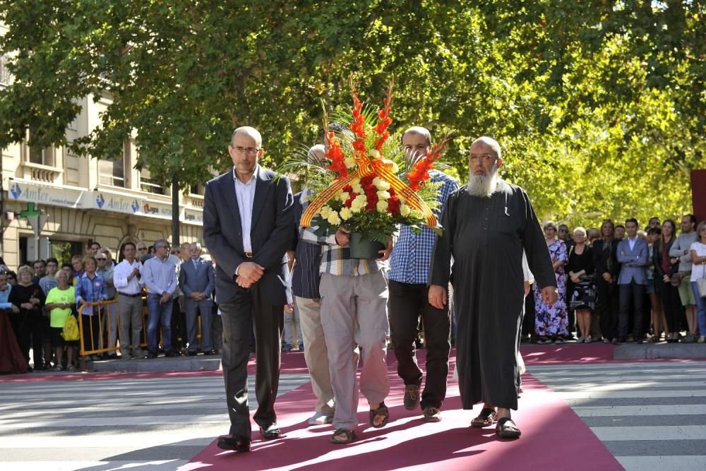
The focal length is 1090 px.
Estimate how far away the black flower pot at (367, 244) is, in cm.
776.6
